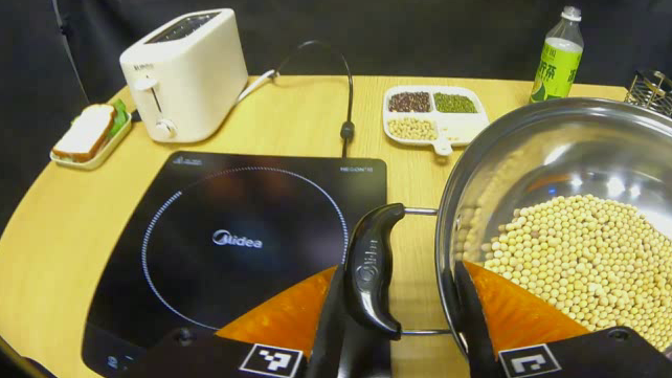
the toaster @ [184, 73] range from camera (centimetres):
38.4
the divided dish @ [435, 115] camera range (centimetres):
45.0
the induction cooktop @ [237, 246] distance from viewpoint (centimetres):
28.4
